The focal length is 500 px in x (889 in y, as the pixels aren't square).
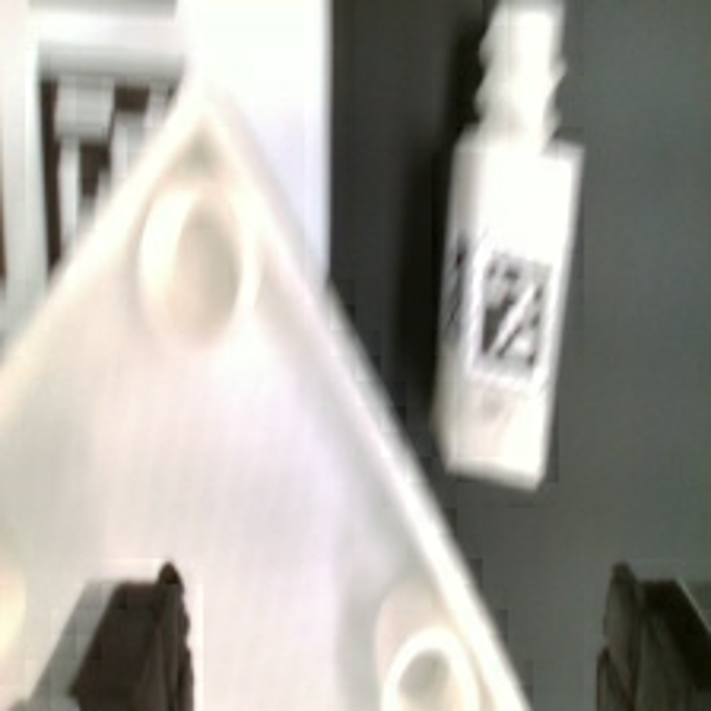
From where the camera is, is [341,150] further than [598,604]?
No

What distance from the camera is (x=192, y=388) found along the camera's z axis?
184 mm

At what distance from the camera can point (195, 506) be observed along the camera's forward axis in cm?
18.9

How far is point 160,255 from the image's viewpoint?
0.541 feet

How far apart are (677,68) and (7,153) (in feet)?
0.777

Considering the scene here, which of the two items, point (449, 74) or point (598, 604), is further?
point (598, 604)

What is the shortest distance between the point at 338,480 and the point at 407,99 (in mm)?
83

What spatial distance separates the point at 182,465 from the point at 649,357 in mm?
180

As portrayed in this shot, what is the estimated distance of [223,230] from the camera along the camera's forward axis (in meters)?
0.169

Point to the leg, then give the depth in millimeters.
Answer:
[509, 303], 158 millimeters

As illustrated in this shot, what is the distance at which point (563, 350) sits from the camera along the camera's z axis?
0.193m

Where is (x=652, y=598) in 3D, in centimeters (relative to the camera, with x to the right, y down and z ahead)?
(4.3, 2.1, 7.5)

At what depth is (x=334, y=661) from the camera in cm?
20.0

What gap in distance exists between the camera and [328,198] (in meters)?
0.180

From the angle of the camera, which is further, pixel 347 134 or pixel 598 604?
pixel 598 604

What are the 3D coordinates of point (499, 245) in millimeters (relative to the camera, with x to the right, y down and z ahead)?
(43, -18, 156)

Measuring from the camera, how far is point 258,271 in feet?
0.589

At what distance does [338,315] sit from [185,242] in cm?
5.5
